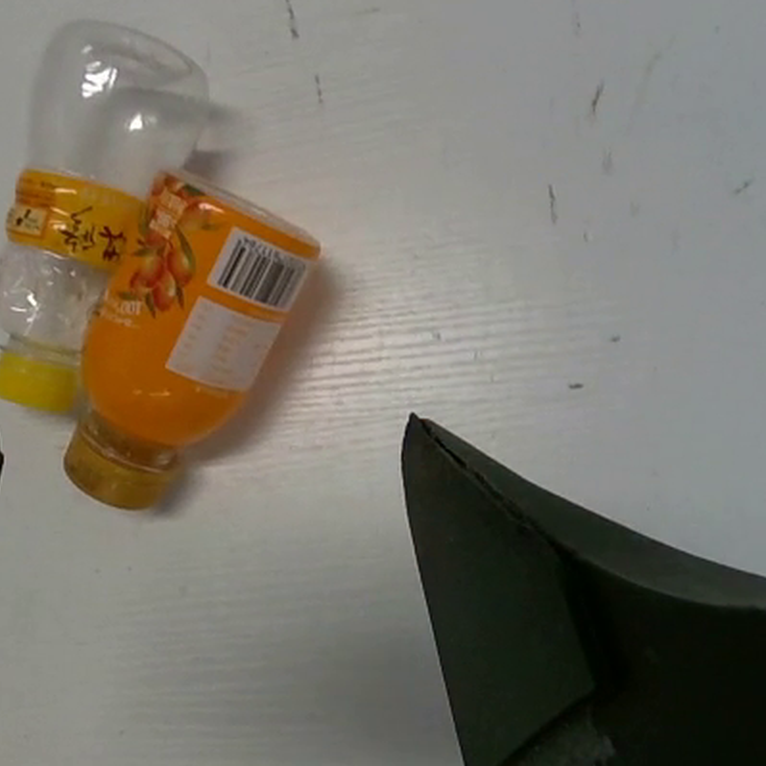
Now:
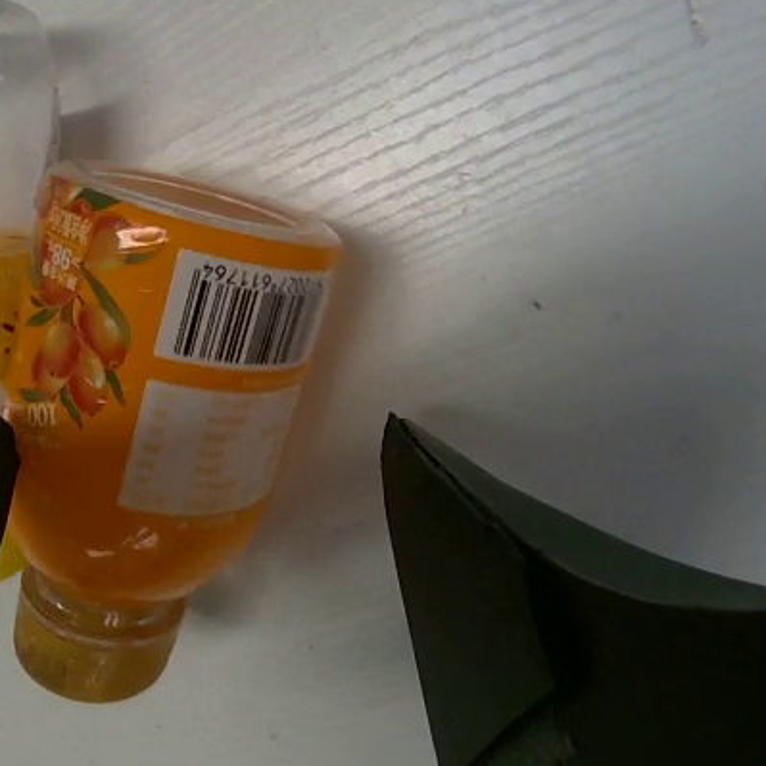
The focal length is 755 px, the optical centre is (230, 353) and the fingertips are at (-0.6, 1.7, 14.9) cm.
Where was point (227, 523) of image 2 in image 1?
[222, 397]
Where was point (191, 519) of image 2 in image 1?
[203, 386]
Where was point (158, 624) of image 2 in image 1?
[161, 463]
